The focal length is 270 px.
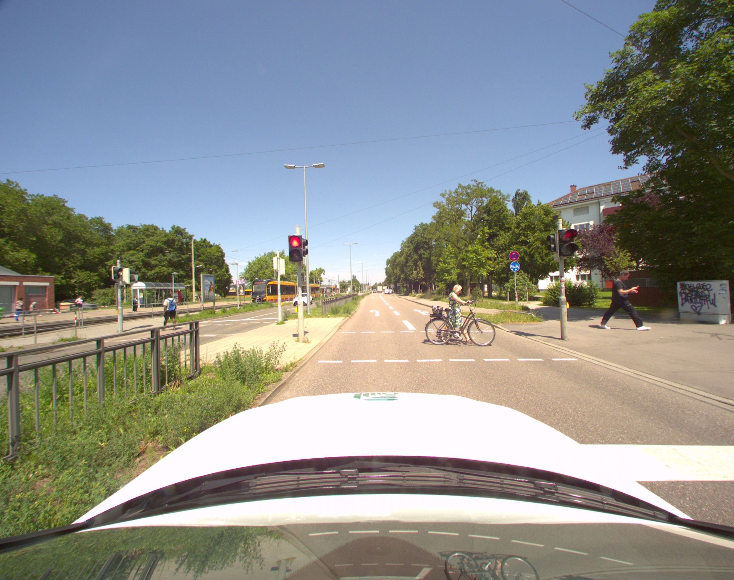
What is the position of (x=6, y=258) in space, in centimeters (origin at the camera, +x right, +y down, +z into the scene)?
(-5600, -450, 4204)

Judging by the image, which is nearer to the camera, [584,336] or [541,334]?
[584,336]

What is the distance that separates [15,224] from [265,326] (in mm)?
60193

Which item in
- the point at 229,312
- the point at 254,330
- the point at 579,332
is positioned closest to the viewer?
the point at 579,332

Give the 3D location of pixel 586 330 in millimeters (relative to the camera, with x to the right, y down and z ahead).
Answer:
(6618, 1291, 8463)

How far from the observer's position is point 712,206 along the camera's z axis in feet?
35.9

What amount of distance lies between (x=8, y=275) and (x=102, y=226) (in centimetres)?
5664

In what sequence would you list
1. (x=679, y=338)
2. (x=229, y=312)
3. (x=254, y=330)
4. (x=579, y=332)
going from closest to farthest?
1. (x=679, y=338)
2. (x=579, y=332)
3. (x=254, y=330)
4. (x=229, y=312)

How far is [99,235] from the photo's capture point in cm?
6481

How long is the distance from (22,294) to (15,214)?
3591 centimetres

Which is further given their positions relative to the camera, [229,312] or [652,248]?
[229,312]

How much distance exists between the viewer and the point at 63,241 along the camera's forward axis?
188 ft

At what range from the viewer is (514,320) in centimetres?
1097

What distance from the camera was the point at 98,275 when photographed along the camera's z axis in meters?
63.8

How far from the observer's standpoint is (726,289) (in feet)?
32.7

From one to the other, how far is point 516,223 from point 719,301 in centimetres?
2333

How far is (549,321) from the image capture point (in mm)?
10867

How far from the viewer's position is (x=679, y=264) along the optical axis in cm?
1065

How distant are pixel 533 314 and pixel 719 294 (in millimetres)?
5744

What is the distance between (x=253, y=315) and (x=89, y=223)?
245 ft

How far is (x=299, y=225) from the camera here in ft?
26.0

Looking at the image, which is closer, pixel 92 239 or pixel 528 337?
pixel 528 337

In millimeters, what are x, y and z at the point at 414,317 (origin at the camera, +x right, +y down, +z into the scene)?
(2269, 1543, 14865)
